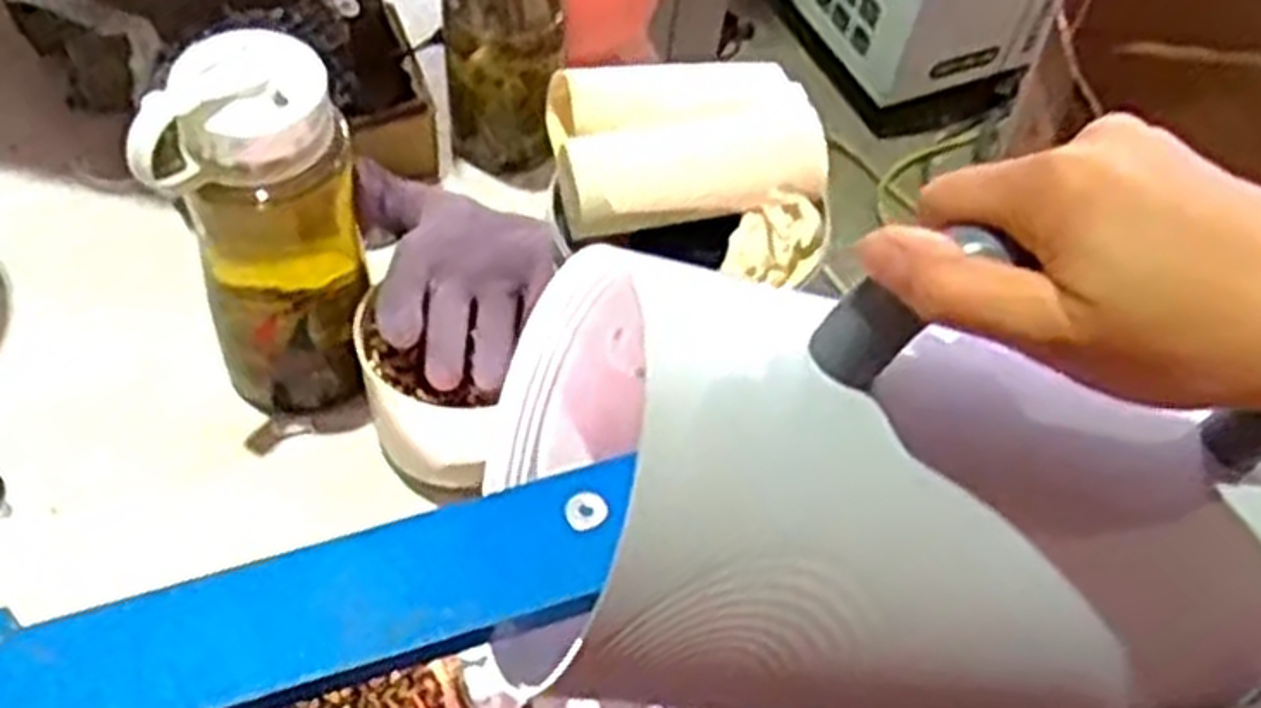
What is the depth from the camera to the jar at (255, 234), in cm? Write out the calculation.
Edge pixels: (198, 38), (332, 409)
Real size across the view ≈ 19.1 cm
Size in the image = √((332 − 198)² + (409 − 38)²) = 394 px
Focal length ≈ 1210 px
Depth = focal length × real size / size in the image = 1210 × 19.1 / 394 = 58.7 cm
